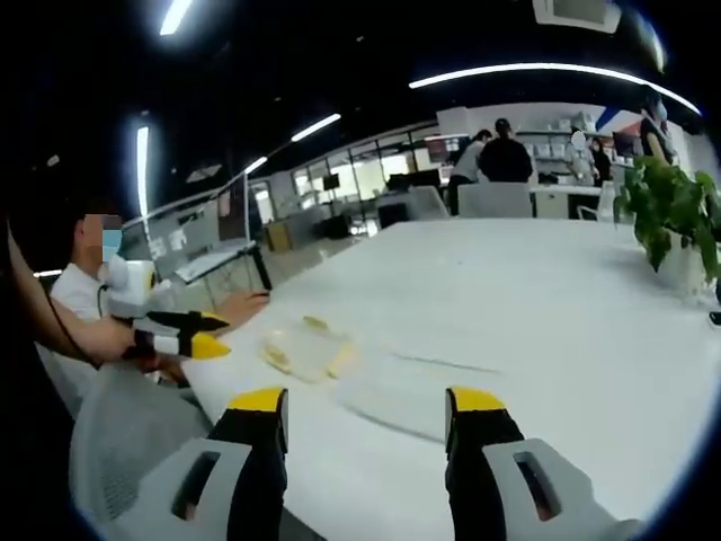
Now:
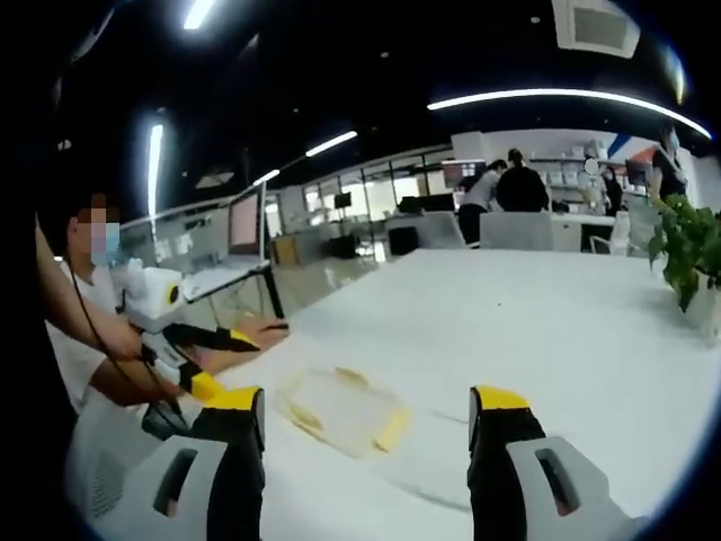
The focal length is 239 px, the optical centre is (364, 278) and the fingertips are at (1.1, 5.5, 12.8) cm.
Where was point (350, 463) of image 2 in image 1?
[307, 389]
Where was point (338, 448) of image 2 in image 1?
[300, 378]
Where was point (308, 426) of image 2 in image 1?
[277, 364]
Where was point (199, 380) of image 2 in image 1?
[198, 339]
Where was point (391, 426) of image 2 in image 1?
[340, 358]
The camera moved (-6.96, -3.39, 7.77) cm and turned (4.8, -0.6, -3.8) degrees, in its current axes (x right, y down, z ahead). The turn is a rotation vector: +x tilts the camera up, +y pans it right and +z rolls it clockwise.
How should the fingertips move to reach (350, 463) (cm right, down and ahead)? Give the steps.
Same point in image 1: (307, 389)
Lens distortion: too large to triangulate
Depth ~ 20.3 cm
Right of the camera ~ -1.5 cm
Down from the camera ~ 20.3 cm
From the fingertips = (right, down, depth) - fingertips = (-1.5, 20.3, 20.3) - (1.1, 5.5, 12.8) = (-2.6, 14.8, 7.5) cm
If I closed now, would that point be between the fingertips? no
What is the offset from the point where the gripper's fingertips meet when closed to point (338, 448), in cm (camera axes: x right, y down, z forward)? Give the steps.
Same point in image 1: (300, 378)
Lens distortion: too large to triangulate
Depth ~ 22.7 cm
Right of the camera ~ -3.1 cm
Down from the camera ~ 19.9 cm
From the fingertips = (right, down, depth) - fingertips = (-3.1, 19.9, 22.7) - (1.1, 5.5, 12.8) = (-4.2, 14.4, 9.9) cm
If I closed now, would that point be between the fingertips? no
